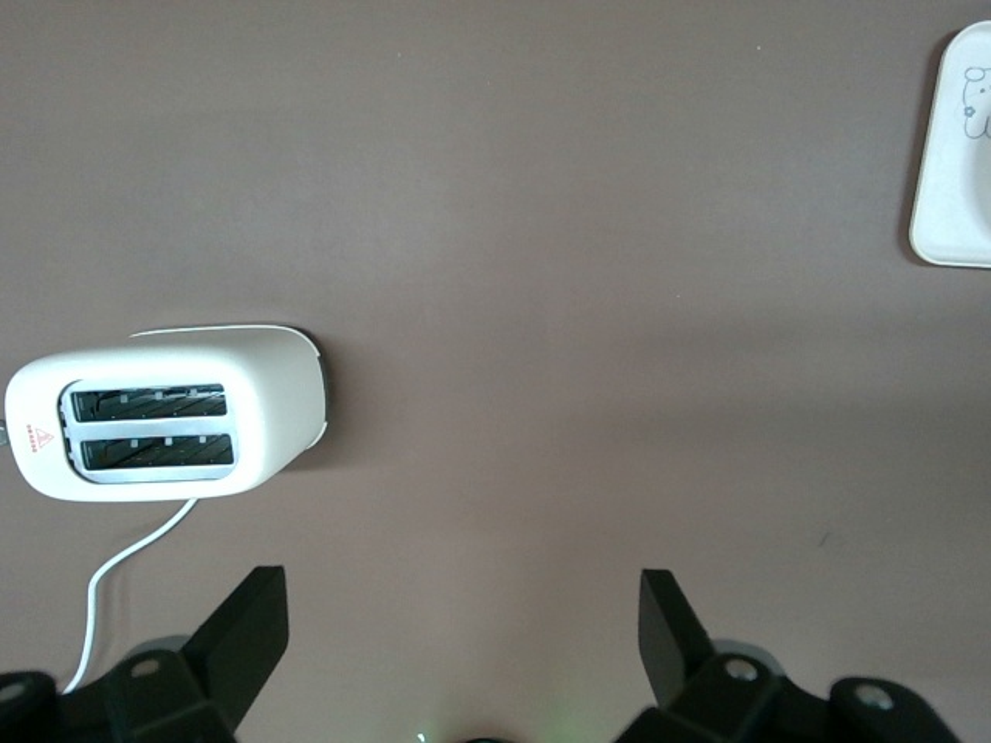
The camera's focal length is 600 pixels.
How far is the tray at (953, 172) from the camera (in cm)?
55.7
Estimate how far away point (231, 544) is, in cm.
67.9
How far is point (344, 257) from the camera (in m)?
0.616
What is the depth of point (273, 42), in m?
0.579
